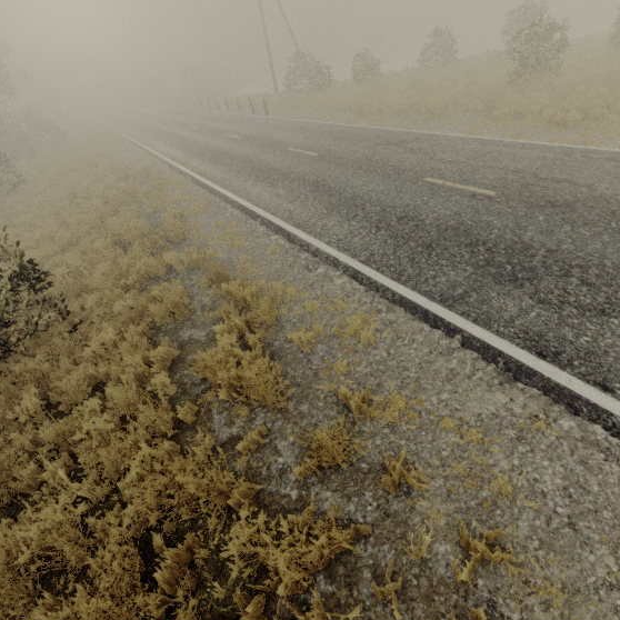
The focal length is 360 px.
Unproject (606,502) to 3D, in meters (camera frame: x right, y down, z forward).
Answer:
(2.70, 1.75, 3.28)

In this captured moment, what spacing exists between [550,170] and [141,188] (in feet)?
45.9

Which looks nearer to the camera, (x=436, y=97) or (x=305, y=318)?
(x=305, y=318)

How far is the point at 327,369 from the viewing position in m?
5.22

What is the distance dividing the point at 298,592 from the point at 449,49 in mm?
29729

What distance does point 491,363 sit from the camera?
4.62 meters

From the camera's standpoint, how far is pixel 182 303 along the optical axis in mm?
6946

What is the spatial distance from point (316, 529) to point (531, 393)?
113 inches

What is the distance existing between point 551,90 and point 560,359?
14.9 m

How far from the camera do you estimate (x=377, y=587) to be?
120 inches

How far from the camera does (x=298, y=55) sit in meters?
26.1

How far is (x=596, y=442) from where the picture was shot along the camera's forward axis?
12.0 ft

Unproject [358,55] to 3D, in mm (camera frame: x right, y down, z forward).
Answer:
(3451, -18220, 24345)

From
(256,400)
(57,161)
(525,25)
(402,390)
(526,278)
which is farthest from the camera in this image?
(57,161)

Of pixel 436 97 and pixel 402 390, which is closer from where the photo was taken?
pixel 402 390

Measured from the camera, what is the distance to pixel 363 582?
10.7 ft

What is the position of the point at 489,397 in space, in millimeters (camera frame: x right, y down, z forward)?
(2176, 1044, 4318)

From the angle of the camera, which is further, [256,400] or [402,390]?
[256,400]

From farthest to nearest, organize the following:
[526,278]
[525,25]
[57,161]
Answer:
[57,161] > [525,25] > [526,278]

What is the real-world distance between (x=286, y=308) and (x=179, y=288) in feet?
8.17

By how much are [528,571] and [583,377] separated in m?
2.20

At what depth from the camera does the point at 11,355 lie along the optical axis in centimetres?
759
